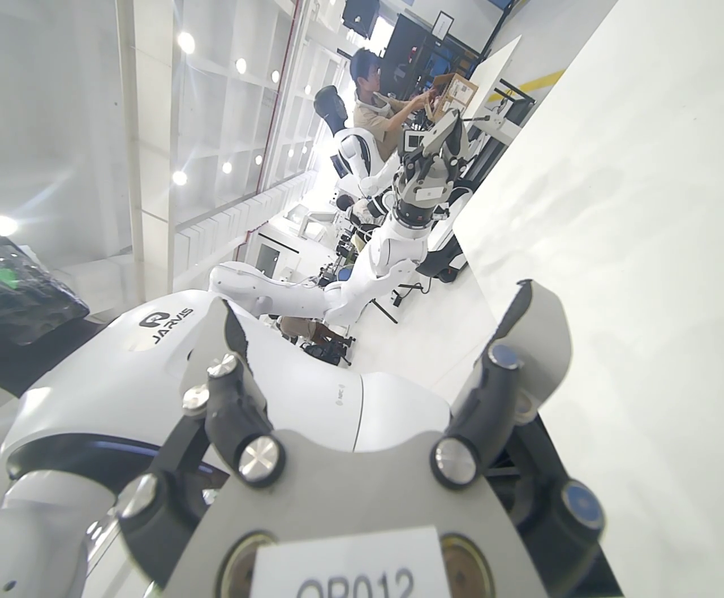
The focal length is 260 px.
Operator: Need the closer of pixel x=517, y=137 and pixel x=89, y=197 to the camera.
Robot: pixel x=517, y=137
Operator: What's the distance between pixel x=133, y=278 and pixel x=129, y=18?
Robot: 2.732 meters
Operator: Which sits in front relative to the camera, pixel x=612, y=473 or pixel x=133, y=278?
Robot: pixel x=612, y=473
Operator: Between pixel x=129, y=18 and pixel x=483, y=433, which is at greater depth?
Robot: pixel x=129, y=18
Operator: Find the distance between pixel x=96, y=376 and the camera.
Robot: 0.312 meters
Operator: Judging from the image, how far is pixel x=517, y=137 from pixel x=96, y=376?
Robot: 0.838 meters
